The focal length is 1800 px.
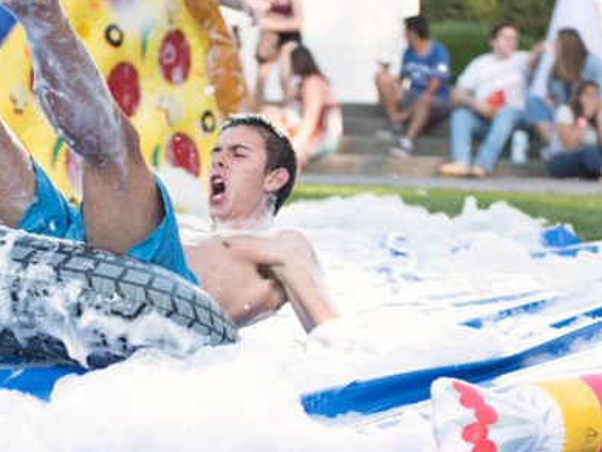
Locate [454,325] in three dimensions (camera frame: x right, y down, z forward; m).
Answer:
(0.44, 0.29, 5.20)

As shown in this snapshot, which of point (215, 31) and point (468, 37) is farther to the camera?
point (468, 37)

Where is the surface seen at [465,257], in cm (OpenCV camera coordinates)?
(76, 15, 833)

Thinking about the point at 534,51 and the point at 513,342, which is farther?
the point at 534,51

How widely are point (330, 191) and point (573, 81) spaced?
350cm

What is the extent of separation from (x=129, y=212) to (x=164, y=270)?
0.26 m

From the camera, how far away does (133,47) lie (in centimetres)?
874

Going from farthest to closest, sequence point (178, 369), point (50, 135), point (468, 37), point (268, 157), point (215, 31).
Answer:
point (468, 37), point (215, 31), point (50, 135), point (268, 157), point (178, 369)

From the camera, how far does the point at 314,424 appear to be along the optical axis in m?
3.97

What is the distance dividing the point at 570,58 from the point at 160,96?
23.8 feet

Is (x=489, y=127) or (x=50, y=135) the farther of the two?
(x=489, y=127)

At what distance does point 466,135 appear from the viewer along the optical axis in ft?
51.6

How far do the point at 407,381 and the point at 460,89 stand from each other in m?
11.1

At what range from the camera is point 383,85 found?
54.6 feet

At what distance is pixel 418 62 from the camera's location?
16.0 meters

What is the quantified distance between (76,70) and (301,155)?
10720 millimetres

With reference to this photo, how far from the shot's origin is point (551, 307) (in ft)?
21.8

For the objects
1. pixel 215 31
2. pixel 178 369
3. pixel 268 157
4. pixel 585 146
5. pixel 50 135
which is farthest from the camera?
pixel 585 146

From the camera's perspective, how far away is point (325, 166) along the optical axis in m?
15.7

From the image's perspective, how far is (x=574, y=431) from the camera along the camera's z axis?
3720mm

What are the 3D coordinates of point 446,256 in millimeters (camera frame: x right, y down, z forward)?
(685, 142, 8464)

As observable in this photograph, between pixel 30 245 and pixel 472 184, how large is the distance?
31.8 feet

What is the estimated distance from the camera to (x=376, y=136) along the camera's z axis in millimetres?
16562
